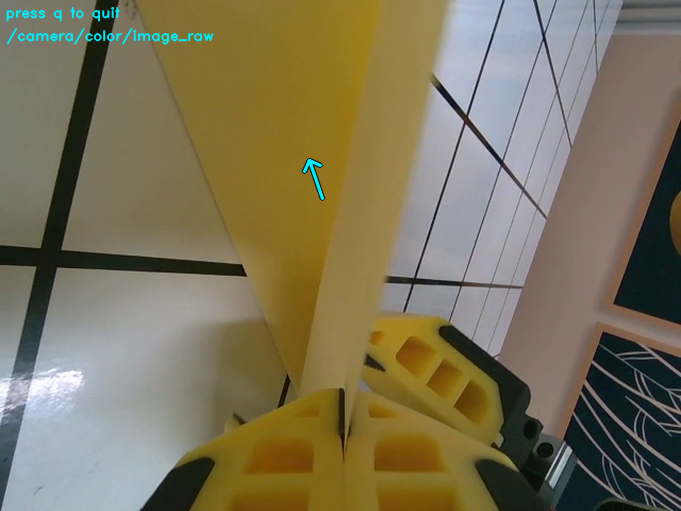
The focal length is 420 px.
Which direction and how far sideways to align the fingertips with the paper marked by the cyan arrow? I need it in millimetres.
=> 12 mm left
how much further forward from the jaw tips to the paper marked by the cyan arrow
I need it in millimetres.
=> About 76 mm
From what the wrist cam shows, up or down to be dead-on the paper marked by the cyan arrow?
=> Up
